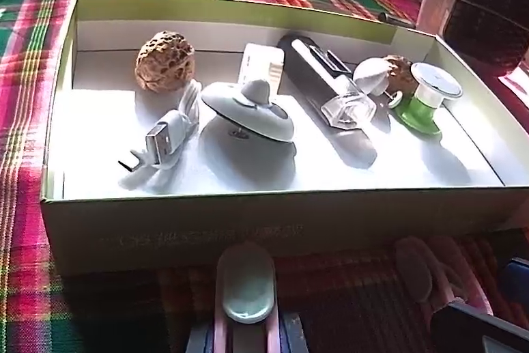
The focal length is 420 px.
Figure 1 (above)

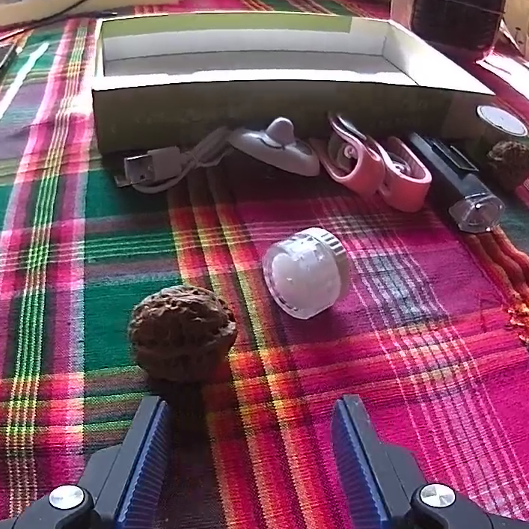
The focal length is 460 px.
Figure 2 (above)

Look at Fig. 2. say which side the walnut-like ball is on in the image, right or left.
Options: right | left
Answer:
right
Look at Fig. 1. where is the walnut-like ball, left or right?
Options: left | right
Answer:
left
